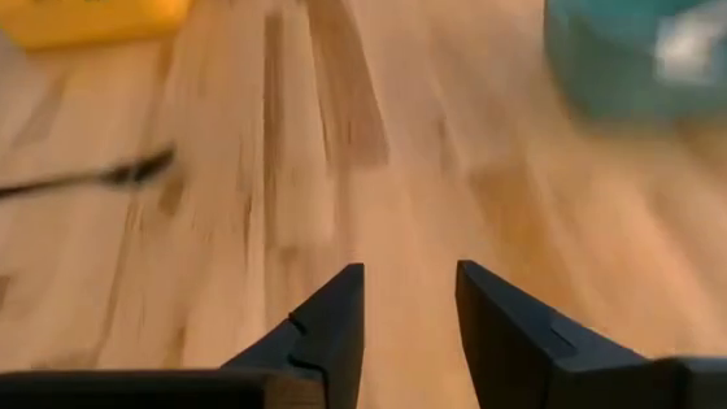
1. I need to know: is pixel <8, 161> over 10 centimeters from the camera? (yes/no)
Yes.
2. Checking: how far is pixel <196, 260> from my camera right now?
Estimated at 25.8 centimeters.
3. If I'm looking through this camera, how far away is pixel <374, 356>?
Around 21.0 centimeters.
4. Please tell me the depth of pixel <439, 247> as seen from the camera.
Its depth is about 24.2 centimeters.
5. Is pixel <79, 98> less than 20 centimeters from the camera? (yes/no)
No.
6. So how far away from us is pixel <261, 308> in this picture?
I'd estimate 23.3 centimeters.
